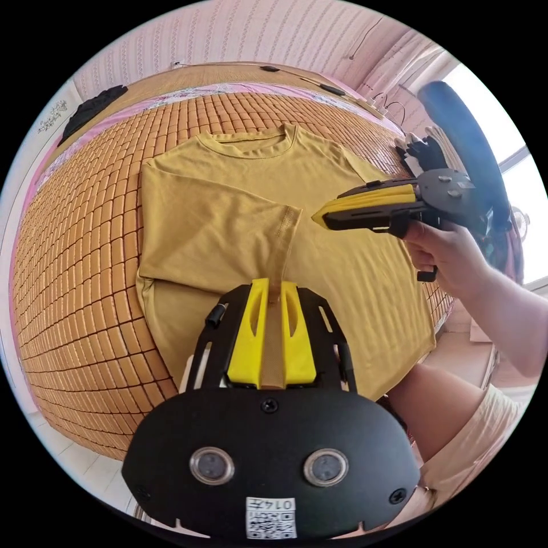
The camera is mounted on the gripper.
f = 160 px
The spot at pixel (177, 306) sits 17.4 cm from the camera.
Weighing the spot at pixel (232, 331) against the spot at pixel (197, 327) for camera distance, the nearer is the spot at pixel (232, 331).
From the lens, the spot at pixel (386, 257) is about 26.7 cm away.
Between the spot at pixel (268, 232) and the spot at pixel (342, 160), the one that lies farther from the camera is the spot at pixel (342, 160).
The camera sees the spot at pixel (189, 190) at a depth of 20.7 cm.
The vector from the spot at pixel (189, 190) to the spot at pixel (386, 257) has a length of 36.4 cm.
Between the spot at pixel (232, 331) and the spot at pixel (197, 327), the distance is 12.6 cm.
